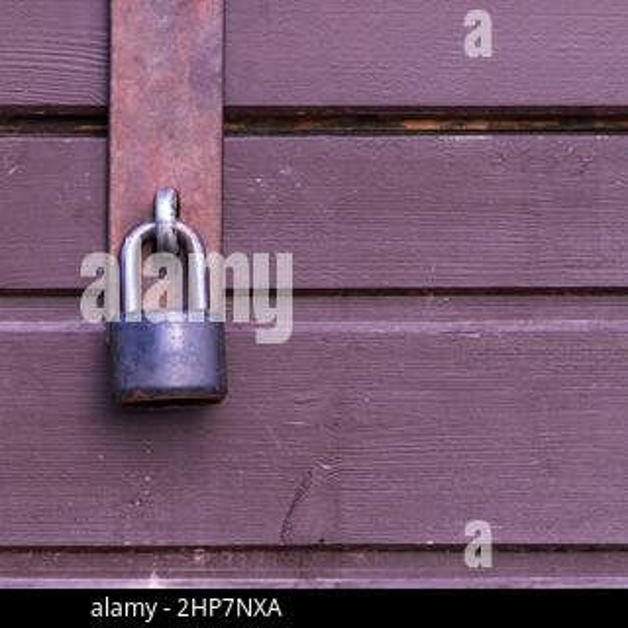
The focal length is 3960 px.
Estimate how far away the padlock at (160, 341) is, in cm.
177.4
